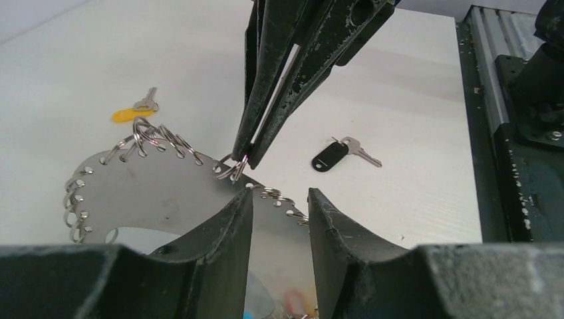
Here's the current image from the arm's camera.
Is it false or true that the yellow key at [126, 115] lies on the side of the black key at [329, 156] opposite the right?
true
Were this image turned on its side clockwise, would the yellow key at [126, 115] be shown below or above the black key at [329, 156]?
above
